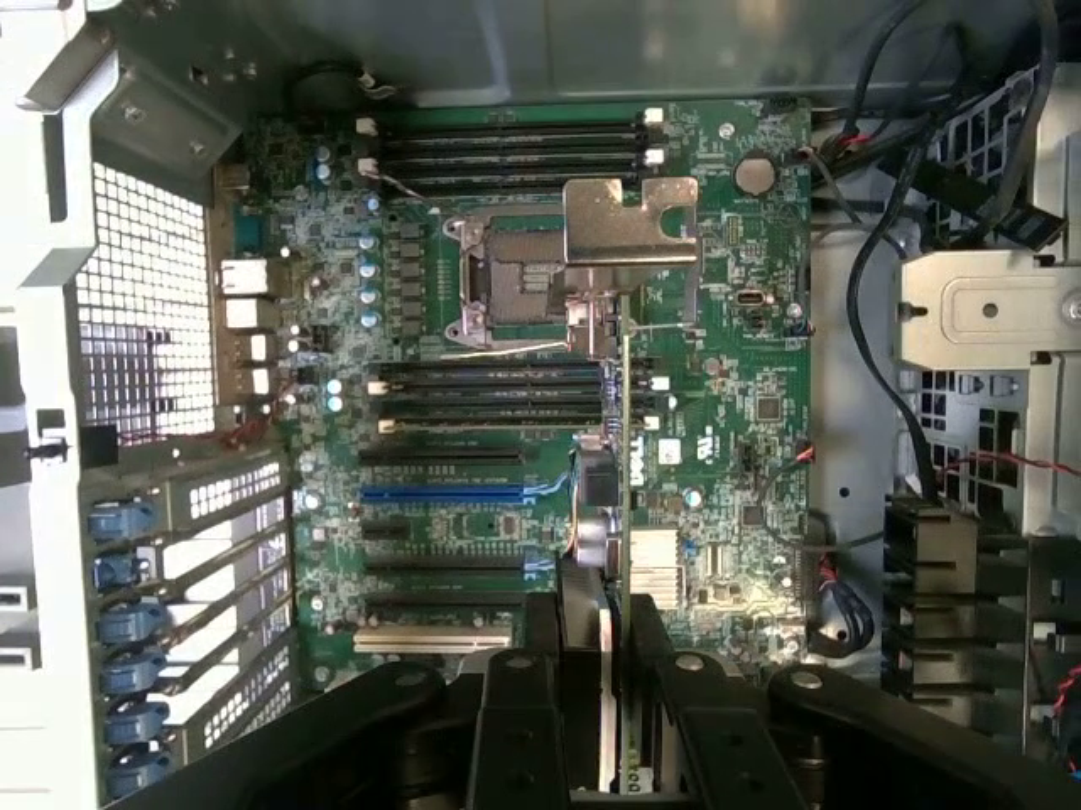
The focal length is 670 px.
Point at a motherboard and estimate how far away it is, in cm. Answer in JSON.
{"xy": [478, 277], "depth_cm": 35.4}
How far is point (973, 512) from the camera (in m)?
0.305
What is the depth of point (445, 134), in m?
0.348
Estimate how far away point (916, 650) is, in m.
0.287
